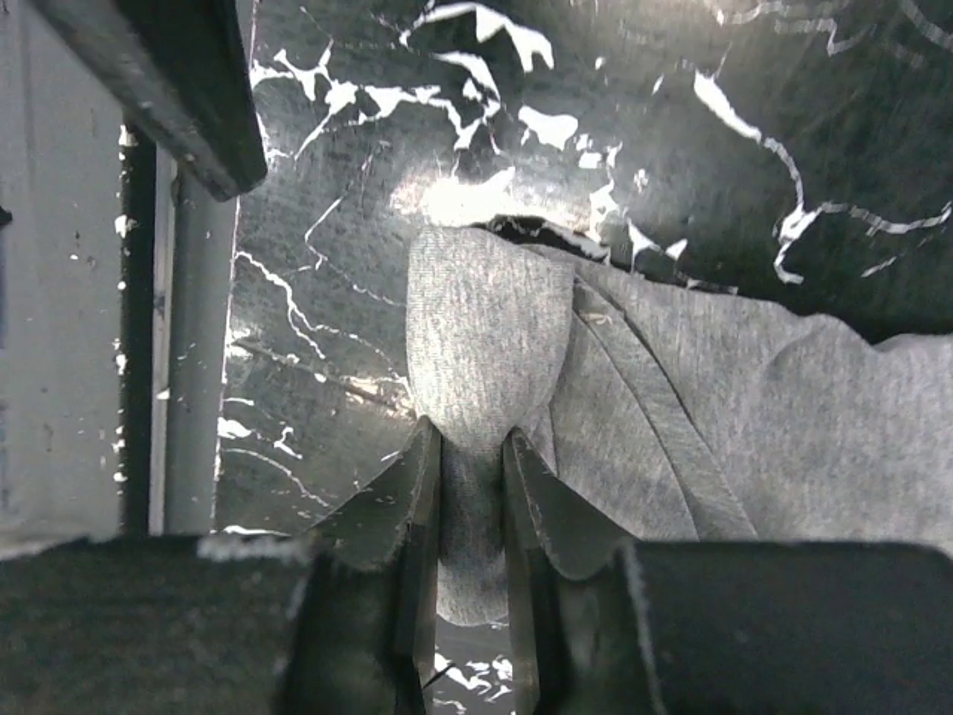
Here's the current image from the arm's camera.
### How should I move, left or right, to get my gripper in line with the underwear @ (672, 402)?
right

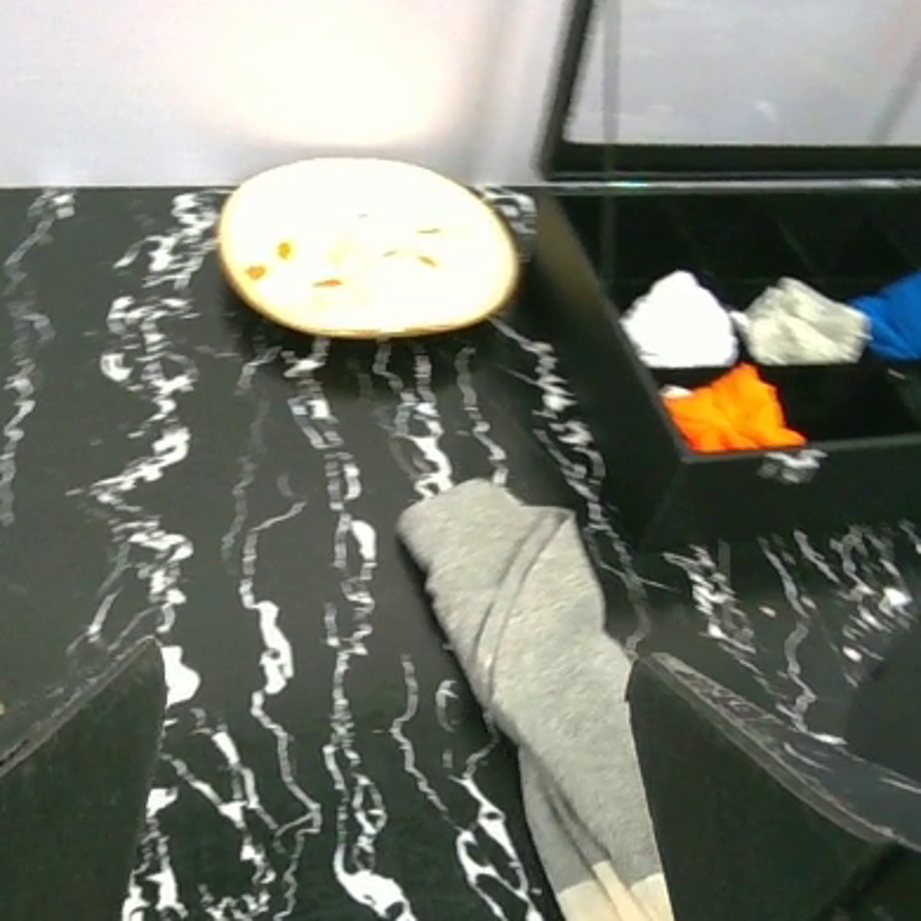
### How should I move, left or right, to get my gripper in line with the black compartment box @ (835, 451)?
right

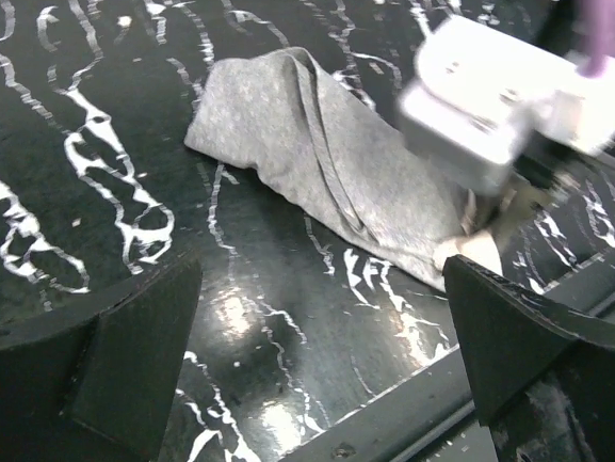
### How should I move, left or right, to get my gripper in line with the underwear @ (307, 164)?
left

